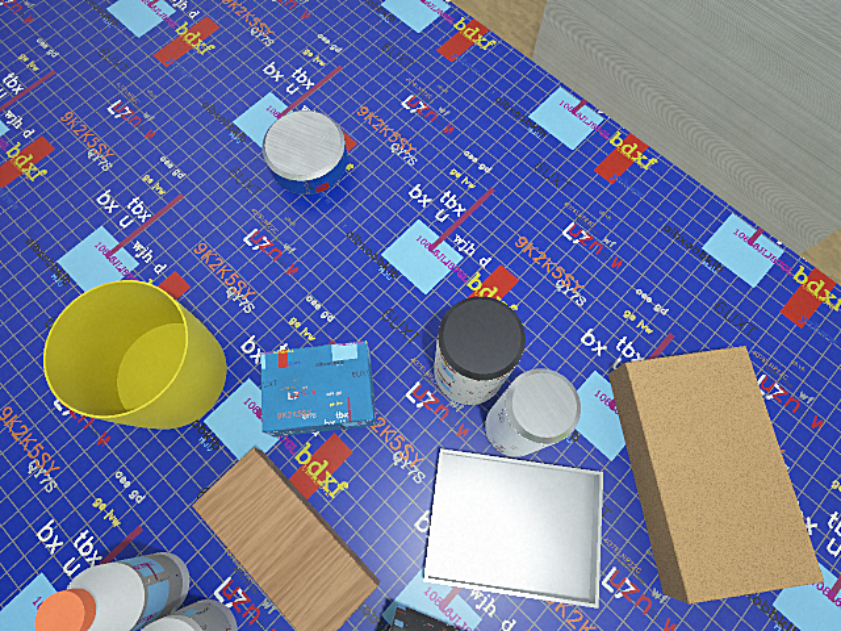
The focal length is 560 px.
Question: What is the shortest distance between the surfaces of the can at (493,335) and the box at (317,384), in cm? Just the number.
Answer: 5.8

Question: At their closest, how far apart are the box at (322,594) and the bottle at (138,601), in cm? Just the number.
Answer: 4.2

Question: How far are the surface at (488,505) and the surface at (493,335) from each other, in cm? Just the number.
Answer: 17.0

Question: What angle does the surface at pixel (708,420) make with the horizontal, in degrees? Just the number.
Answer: 0

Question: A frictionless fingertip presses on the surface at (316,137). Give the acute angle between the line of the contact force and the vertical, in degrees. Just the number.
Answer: 0

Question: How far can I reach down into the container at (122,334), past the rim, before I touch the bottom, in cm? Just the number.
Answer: 10.0

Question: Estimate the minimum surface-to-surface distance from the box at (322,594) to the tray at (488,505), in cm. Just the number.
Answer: 3.7

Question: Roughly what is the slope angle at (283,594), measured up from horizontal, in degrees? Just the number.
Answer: 0

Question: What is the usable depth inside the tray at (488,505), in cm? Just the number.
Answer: 1.7

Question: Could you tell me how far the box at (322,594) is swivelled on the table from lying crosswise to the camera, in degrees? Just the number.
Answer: 45

